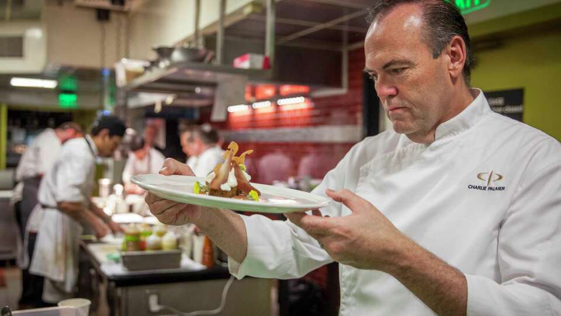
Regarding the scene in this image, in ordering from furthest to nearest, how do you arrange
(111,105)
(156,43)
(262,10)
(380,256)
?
1. (111,105)
2. (156,43)
3. (262,10)
4. (380,256)

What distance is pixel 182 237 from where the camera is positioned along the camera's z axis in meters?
3.24

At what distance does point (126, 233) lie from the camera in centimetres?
285

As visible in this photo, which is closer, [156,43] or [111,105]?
[156,43]

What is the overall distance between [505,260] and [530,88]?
5.01 ft

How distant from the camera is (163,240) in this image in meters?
2.87

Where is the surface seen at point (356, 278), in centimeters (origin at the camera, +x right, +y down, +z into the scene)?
(20, 32, 135)

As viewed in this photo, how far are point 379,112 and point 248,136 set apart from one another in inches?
124

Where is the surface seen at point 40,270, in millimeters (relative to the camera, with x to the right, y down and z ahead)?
(-1835, 854, 3900)

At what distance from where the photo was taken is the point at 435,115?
1251mm

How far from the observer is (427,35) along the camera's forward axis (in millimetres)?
1215

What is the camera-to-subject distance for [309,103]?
18.6 feet

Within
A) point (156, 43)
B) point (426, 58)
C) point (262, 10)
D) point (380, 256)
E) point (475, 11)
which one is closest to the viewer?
point (380, 256)

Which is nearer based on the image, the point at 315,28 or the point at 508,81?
the point at 508,81

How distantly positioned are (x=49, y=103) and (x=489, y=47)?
8.87m

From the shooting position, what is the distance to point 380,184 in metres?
1.41

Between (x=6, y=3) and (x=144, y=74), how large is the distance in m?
2.58

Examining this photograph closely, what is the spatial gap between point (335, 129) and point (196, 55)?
7.71ft

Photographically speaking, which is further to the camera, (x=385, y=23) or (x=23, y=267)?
(x=23, y=267)

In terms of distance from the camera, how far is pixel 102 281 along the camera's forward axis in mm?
3416

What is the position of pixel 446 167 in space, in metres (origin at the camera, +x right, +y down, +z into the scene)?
(0.41, 0.02, 1.27)

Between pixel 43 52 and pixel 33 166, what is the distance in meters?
1.37

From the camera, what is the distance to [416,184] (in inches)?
51.8
